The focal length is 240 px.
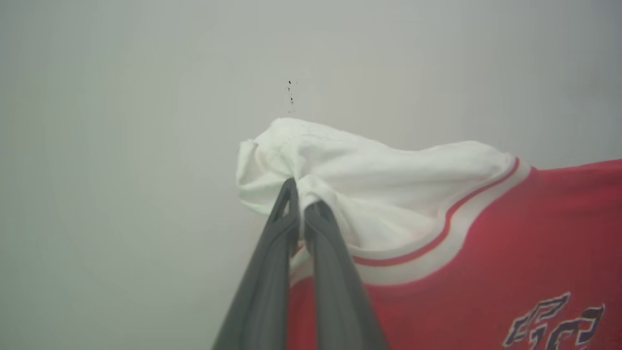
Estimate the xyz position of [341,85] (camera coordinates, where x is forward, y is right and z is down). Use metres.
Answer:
(0.420, 0.057, -0.145)

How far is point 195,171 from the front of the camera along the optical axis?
0.408 m

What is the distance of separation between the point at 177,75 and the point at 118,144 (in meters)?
0.153

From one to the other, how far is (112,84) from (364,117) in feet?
1.408

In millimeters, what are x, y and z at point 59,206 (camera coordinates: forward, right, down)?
(390, -432, 69)

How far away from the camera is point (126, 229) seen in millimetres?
387

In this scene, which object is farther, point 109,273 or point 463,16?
point 463,16

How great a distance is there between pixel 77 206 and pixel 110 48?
27.1 centimetres

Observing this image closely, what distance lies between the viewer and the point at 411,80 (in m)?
0.428

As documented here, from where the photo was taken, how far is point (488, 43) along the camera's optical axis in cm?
43.6

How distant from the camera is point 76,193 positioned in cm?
38.9

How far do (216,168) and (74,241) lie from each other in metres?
0.265

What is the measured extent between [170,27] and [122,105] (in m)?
0.151

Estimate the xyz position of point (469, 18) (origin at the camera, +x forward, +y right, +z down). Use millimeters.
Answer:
(425, 295, -276)

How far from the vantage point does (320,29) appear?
0.404 meters

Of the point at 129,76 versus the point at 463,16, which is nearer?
the point at 129,76

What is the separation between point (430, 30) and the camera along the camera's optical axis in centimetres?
42.1

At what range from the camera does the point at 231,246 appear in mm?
408

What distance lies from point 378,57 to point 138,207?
0.487 meters

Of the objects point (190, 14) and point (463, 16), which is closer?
point (190, 14)

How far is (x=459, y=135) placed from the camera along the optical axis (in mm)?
453
